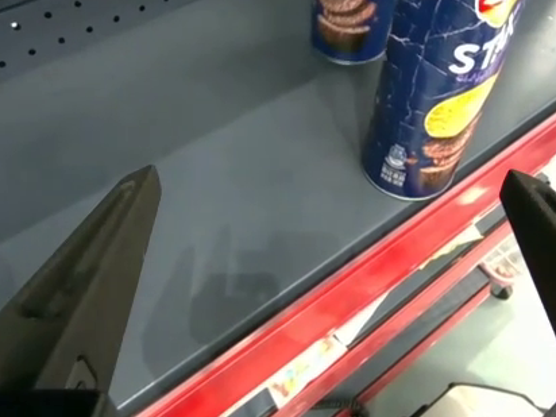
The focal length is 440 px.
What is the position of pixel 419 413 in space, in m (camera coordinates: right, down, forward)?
(0.311, 0.451, 0.962)

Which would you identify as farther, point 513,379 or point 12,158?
point 513,379

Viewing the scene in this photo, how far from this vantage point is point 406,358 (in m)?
1.05

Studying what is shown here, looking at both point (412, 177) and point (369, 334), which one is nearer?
point (412, 177)

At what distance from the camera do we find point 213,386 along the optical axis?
0.804 ft

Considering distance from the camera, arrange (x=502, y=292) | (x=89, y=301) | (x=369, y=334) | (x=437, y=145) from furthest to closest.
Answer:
(x=502, y=292), (x=369, y=334), (x=437, y=145), (x=89, y=301)

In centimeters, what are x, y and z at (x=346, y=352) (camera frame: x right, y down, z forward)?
(10.1, 21.2, 64.8)

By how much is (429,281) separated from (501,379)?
619mm

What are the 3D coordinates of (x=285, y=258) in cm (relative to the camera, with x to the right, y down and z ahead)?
(0.5, 3.1, 27.6)

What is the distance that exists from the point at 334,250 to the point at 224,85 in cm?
16.8

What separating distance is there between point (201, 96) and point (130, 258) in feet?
0.89

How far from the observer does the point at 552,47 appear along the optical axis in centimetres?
37.8

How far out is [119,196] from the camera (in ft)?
0.35

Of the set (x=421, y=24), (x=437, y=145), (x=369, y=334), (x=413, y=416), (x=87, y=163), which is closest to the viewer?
(x=421, y=24)

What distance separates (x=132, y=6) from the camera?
391 millimetres

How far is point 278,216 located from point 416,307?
0.49 metres

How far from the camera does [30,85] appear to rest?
36.4 cm

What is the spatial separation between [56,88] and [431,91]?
0.29 m

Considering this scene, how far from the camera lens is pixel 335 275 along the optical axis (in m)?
0.27

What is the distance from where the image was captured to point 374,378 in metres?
1.02

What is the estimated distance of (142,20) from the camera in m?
0.40

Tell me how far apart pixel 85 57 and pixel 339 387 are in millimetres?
865

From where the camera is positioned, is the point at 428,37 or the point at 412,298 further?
the point at 412,298
